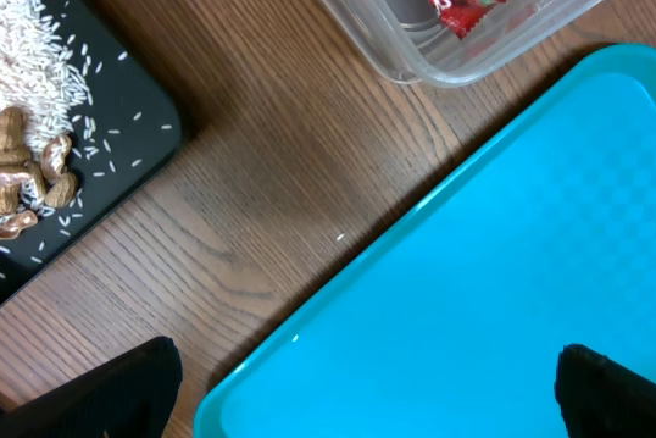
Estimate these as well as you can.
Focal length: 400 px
Operator: Distance, please: fingertips to the black tray near x=128, y=94. A rough figure will do.
Robot: Roughly 218 mm
Operator: Determine if the teal serving tray near x=581, y=240 is positioned left of the end effector. Write 1 for yes and 0 for no.
Robot: 0
Operator: Tool tip moves 400 mm along its heading. Still short of the teal serving tray near x=581, y=240 afterwards? Write 1 for yes and 0 for no.
Robot: 0
